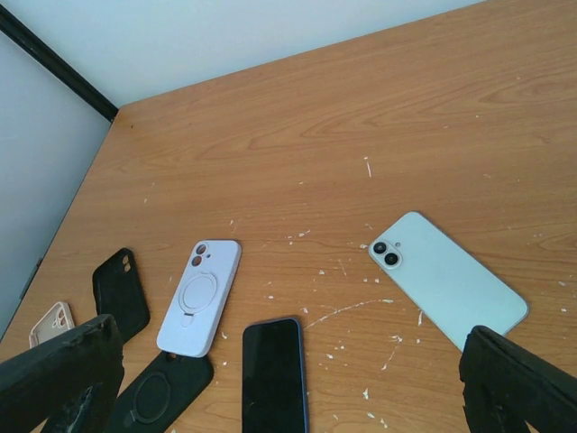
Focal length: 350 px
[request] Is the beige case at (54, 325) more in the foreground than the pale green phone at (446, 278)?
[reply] no
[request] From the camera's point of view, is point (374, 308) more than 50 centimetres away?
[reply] no
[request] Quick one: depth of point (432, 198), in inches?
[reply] around 15.4 inches
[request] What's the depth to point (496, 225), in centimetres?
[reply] around 34.9 centimetres
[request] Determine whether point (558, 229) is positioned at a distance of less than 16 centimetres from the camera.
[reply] no
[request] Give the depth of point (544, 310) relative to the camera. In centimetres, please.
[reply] around 29.9 centimetres
